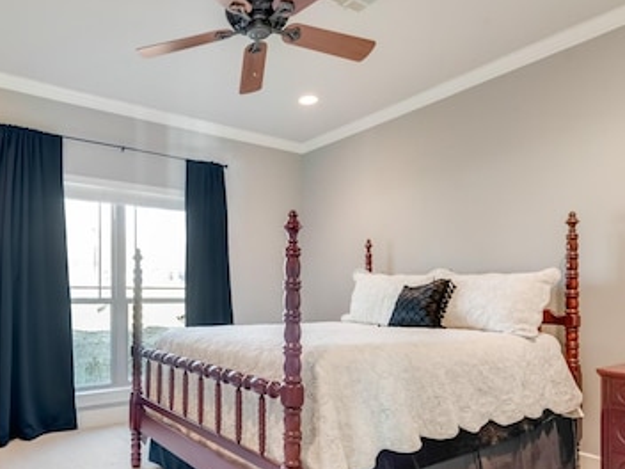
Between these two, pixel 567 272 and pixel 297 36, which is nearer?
pixel 297 36

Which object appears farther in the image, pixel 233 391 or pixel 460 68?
pixel 460 68

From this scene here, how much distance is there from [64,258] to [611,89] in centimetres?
370

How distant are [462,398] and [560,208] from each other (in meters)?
1.60

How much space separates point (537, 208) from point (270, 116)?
223cm

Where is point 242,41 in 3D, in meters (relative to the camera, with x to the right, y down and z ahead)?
(-0.46, -1.18, 3.10)

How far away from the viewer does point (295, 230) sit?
1.78m

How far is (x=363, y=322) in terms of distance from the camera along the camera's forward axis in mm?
3562

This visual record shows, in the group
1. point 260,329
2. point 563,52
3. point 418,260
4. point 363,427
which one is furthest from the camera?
point 418,260

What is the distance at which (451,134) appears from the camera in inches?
156

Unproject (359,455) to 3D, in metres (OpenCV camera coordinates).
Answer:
(0.17, 0.83, 1.77)

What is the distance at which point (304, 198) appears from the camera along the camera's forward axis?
520cm

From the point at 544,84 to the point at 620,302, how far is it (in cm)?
144

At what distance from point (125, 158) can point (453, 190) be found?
8.63ft

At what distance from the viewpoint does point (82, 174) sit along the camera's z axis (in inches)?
144

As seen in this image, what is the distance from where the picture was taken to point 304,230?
5.12 metres

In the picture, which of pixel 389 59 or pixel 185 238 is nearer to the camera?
pixel 389 59

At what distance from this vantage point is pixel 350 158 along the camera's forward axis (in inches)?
187

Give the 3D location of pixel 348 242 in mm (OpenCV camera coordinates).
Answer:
(300, 95, 4653)

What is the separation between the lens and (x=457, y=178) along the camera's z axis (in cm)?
391

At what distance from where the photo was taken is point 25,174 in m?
3.28

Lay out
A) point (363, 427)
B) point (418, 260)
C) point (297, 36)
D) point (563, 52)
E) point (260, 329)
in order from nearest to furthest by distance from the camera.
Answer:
point (363, 427), point (297, 36), point (260, 329), point (563, 52), point (418, 260)

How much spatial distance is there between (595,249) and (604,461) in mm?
1205
